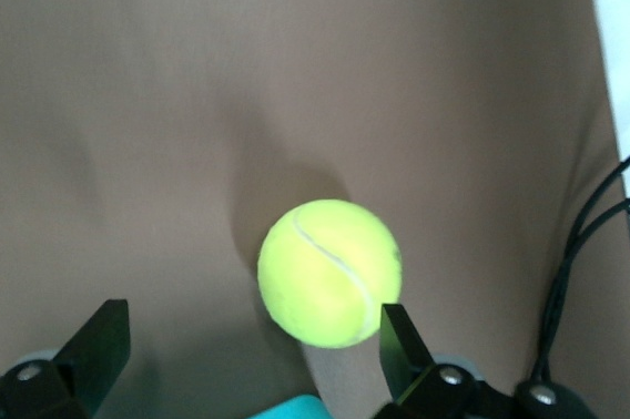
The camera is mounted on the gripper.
Query: what's the forward distance to the yellow-green tennis ball from the fingertips along the approach axis
Roughly is fine.
Result: ~15 millimetres.
Query: In its own camera frame, must the tool tip rise or drop to point straight at the yellow-green tennis ball?
Result: Up.
Query: How far apart sideways are the gripper tips and the yellow-green tennis ball, and in what direction? Roughly is fine.
Result: 29 millimetres right.
